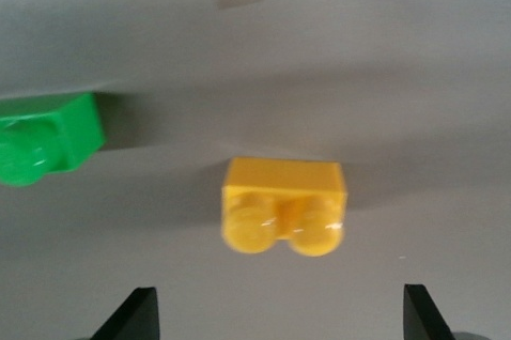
### If the block located at column 283, row 204 and the green brick located at column 33, row 142 are sorted by x with reverse=True, which ends up last, the block located at column 283, row 204 or the green brick located at column 33, row 142?
the green brick

### After a horizontal flip of the picture, which one should I tell a viewer is the leftmost, the green brick located at column 33, row 142 or the block located at column 283, row 204?
the block

### Taking the top-left corner as the origin, which would have the maximum y pixel coordinate, the green brick located at column 33, row 142 or the block located at column 283, row 204?
the block

